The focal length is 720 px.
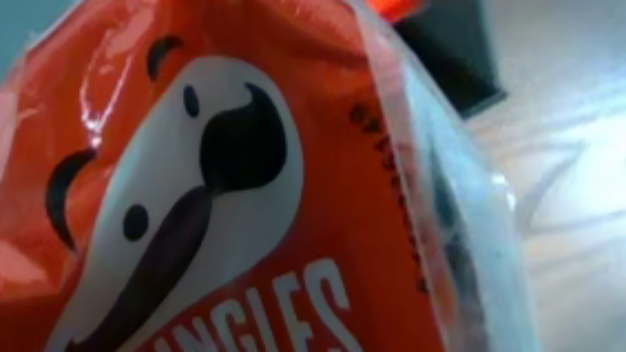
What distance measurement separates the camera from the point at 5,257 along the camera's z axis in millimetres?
74

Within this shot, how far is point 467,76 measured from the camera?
0.947 ft

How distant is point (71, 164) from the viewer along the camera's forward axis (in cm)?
7.7

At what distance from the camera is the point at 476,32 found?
0.893 ft

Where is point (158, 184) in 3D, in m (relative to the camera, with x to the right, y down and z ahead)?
(-0.017, 0.001, 0.077)

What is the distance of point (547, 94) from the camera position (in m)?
0.41

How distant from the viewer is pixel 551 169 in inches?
17.25

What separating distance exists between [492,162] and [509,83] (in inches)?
1.74

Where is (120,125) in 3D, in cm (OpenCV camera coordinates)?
(-2.2, -0.6, 7.9)

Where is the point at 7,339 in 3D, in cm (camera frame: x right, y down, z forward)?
(-3.2, 1.7, 7.2)

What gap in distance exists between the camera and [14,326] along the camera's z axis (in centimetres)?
7.3

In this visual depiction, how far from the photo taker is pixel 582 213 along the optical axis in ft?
1.53

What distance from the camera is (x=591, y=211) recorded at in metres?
0.47
